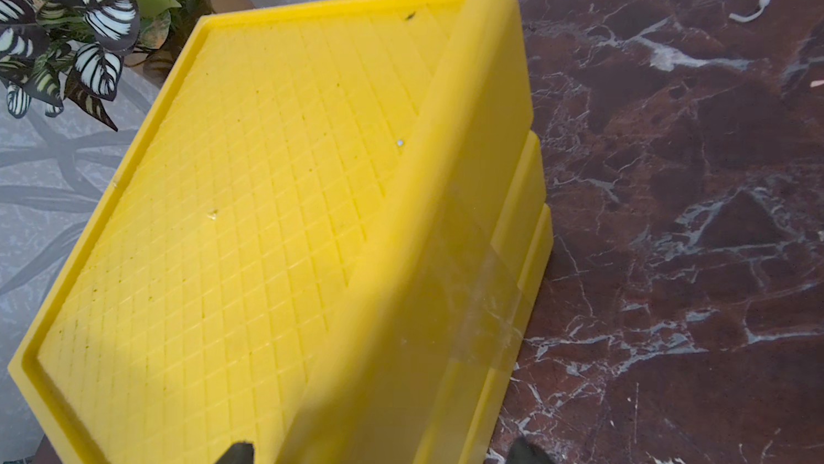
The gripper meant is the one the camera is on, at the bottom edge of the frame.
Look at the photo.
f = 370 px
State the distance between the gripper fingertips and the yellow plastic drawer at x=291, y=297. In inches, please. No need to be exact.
2
